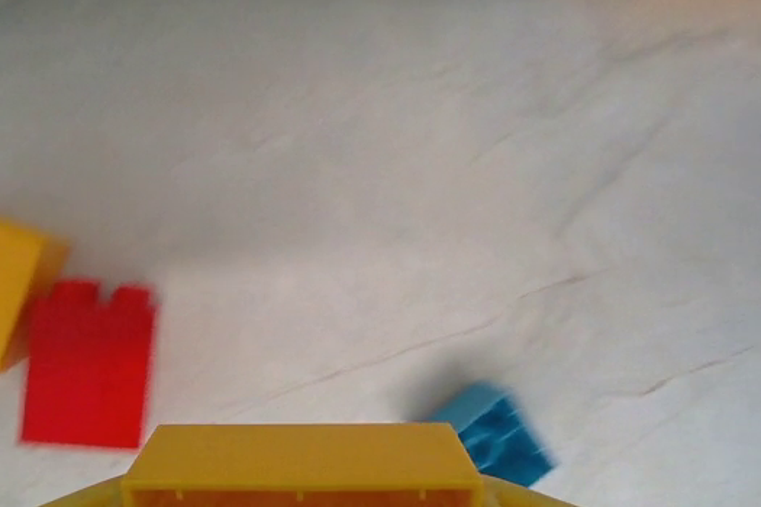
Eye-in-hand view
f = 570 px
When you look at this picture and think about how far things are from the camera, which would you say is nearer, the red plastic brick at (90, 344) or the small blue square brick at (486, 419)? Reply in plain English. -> Between the small blue square brick at (486, 419) and the red plastic brick at (90, 344), the nearer to the camera turns out to be the red plastic brick.
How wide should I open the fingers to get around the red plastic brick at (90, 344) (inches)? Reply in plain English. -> A gripper closing on the red plastic brick at (90, 344) needs an opening of about 1.2 in.
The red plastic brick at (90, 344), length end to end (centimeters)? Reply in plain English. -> The span of the red plastic brick at (90, 344) along its longest direction is 4.3 cm.
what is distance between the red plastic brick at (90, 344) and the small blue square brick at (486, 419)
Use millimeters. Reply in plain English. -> The vector from the red plastic brick at (90, 344) to the small blue square brick at (486, 419) has a length of 127 mm.
